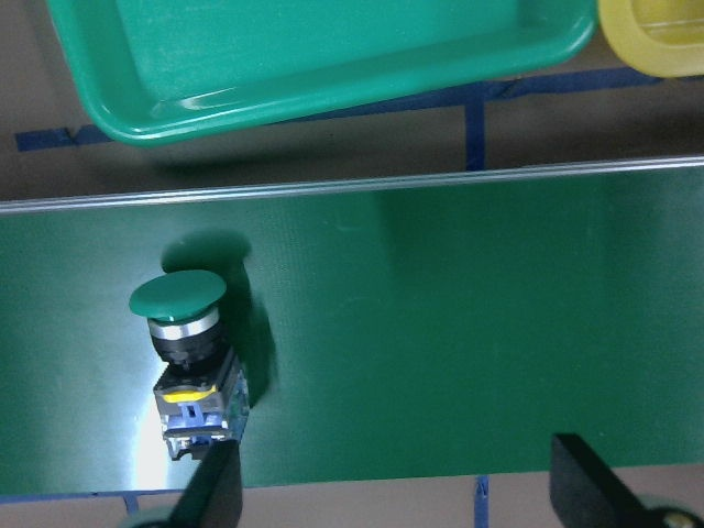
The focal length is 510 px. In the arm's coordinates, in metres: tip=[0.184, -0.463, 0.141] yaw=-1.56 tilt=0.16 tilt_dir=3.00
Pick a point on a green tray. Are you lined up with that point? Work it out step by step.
Green tray: at (167, 70)
Where the gripper would land: (383, 344)
Gap right in the image ≈ -0.108 m
Gap up in the image ≈ 0.127 m
Image right, in the arm's axes = (cos(yaw), sin(yaw)) = (cos(-1.56), sin(-1.56)) = (0.011, -1.000)
Image up, in the arm's axes = (-sin(yaw), cos(yaw)) = (1.000, 0.011)
Move = gap right * image right + gap up * image up = -0.108 * (0.011, -1.000) + 0.127 * (1.000, 0.011) = (0.126, 0.109) m
Target = tip + move = (0.184, -0.463) + (0.126, 0.109) = (0.310, -0.354) m
Length of the move = sqrt(0.126^2 + 0.109^2) = 0.167 m
Lined up (within 0.02 m)? 0.167 >= 0.02, so no
